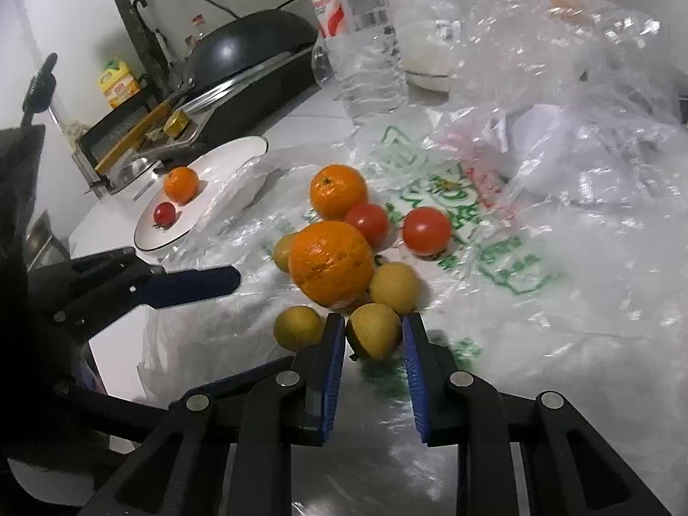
Question: Please check if the small yellow-brown fruit at (x=373, y=331)'s width goes beyond 4cm. True or false?
Answer: false

